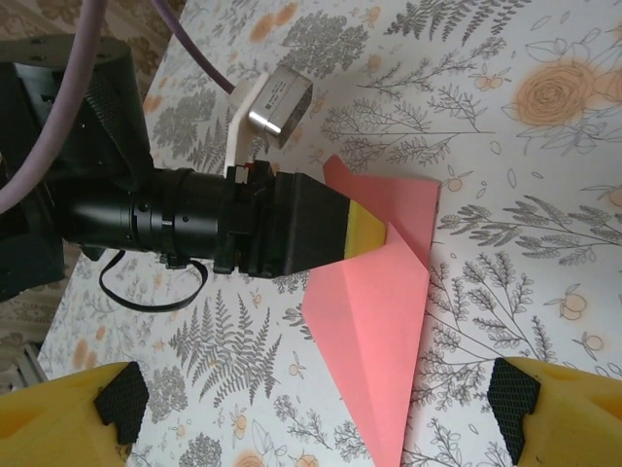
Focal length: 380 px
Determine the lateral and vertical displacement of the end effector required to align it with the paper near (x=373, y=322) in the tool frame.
Right: 3.9 centimetres and down: 8.7 centimetres
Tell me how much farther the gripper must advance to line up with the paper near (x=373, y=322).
13.1 centimetres
